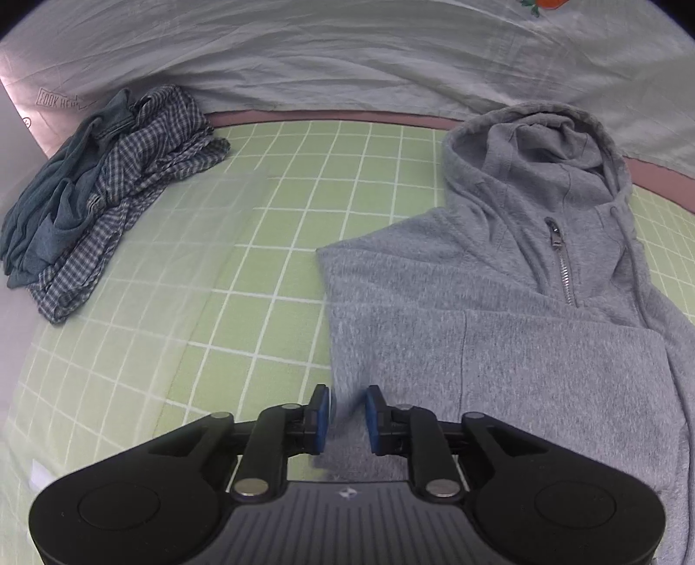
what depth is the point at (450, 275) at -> 20.1 cm
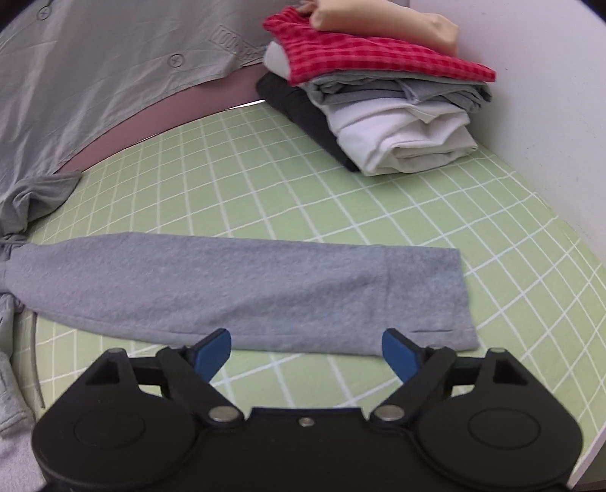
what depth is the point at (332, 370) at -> 18.9 cm
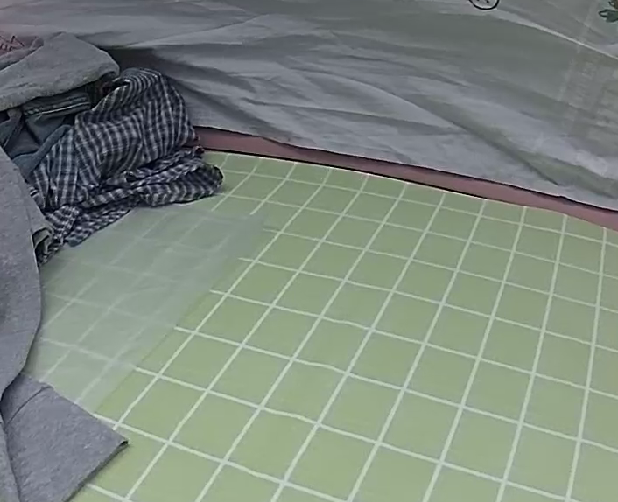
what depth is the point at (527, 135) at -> 57.0 cm
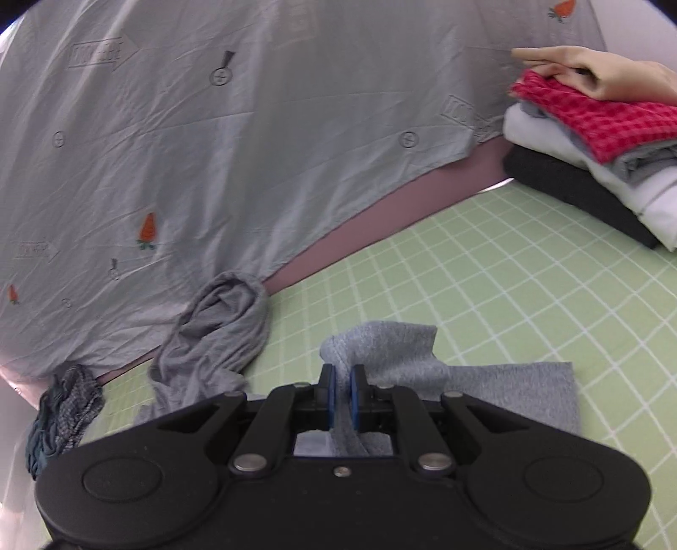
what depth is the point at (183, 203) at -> 43.2 cm
